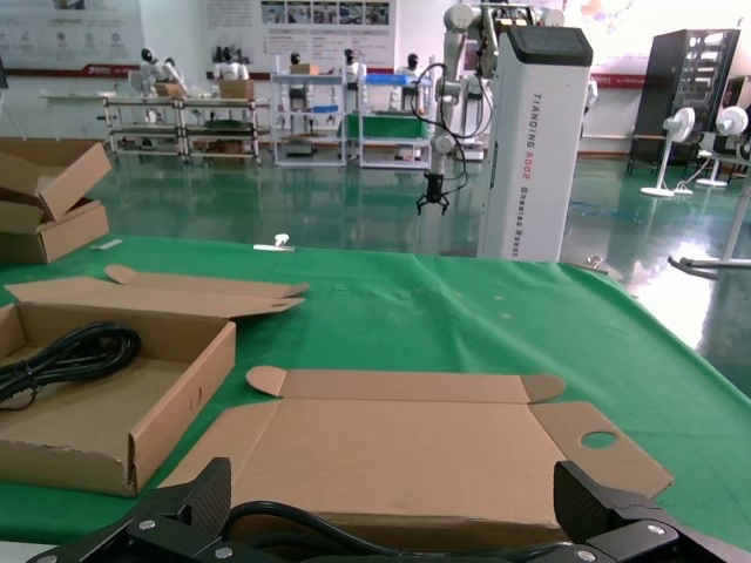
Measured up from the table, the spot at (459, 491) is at three centimetres.
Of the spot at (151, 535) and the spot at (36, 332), the spot at (151, 535) is higher.
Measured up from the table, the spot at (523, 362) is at zero centimetres.
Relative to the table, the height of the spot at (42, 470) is two centimetres.
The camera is twenty-six centimetres above the table.
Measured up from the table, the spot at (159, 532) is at seventeen centimetres.
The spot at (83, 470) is three centimetres above the table.
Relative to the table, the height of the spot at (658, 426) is zero centimetres.
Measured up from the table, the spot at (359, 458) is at two centimetres.
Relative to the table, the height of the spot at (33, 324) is three centimetres.
